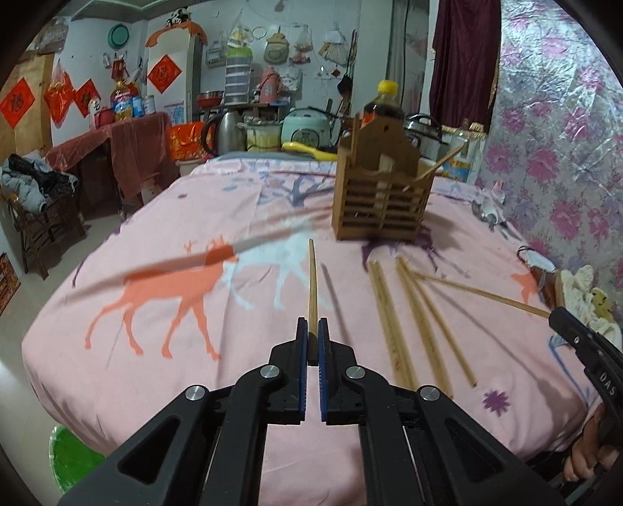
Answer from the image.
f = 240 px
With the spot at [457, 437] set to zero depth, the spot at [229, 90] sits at 160.9cm.
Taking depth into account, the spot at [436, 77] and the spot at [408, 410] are 138.5cm apart.
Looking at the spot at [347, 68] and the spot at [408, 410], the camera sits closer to the spot at [408, 410].
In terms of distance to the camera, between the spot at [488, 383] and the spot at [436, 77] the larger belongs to the spot at [436, 77].
